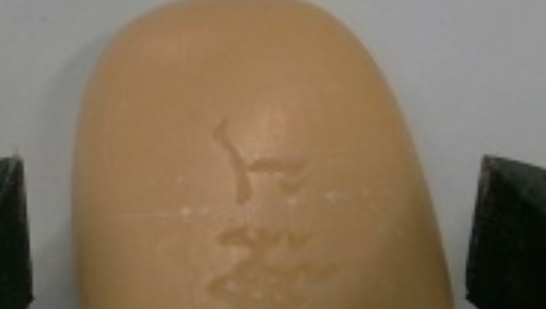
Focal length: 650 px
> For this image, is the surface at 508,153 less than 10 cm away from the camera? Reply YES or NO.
NO
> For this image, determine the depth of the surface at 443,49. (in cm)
14.0 cm
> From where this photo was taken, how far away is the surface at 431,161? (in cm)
13.0 cm
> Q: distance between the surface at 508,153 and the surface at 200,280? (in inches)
2.8 in
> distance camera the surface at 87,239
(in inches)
3.8 in
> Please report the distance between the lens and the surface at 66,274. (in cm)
11.2 cm
